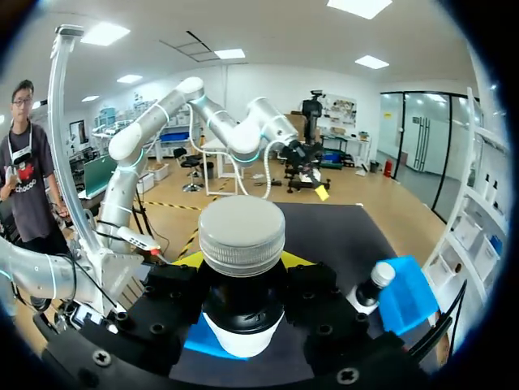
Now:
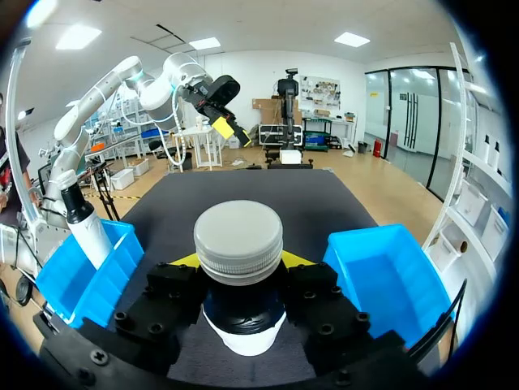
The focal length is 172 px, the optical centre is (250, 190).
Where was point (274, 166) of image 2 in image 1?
[295, 184]
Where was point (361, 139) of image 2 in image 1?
[373, 158]
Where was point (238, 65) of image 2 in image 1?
[262, 77]
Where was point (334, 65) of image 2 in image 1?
[352, 84]
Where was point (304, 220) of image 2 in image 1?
[353, 250]
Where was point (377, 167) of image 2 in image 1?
[387, 188]
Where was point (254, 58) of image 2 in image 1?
[276, 72]
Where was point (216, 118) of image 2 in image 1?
[318, 184]
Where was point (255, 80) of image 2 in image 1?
[278, 94]
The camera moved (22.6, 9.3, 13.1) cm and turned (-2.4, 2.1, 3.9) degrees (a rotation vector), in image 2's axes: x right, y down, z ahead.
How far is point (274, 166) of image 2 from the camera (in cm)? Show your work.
Match in image 1: (295, 184)
Lens distortion: small
Corrected for the turn = (295, 184) rotated by (2.4, -2.1, -3.9) degrees = (288, 174)
Shift in x = 288 - 274 = 14 px
Pixels from centre = 288 - 250 = 38 px
Depth = (focal length * move right - pixels from centre * move ahead) / shift = (172 * 22.6 - 38 * 13.1) / 14 = (3887.2 - 497.8) / 14 = 3389.4 / 14 = 242.1 cm
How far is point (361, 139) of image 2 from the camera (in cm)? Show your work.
Match in image 1: (373, 158)
Lens distortion: too large to triangulate
Depth ≈ 404.8 cm
